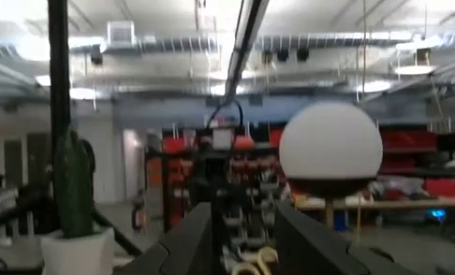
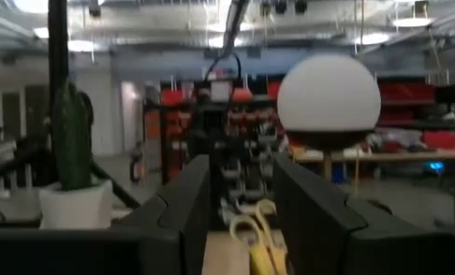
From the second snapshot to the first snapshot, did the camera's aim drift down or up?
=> up
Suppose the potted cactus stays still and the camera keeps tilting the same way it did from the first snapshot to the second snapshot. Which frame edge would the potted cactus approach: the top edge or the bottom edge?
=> the top edge
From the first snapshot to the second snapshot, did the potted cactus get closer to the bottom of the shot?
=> no
